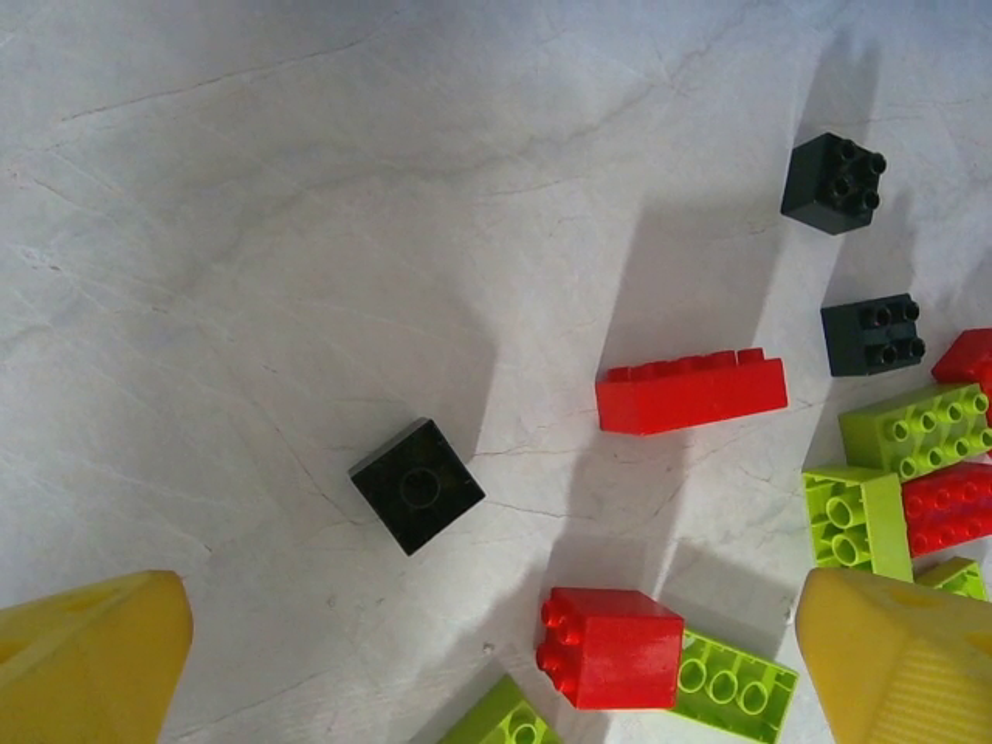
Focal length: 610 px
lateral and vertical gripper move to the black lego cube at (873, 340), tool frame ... right 0.164 m / down 0.027 m
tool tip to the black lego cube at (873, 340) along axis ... 0.168 m
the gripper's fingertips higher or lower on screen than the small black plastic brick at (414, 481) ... lower
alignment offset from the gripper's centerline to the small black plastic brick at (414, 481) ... left 0.024 m / down 0.046 m
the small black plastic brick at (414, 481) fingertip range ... 0.108 m
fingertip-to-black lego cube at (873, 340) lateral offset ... right 0.164 m
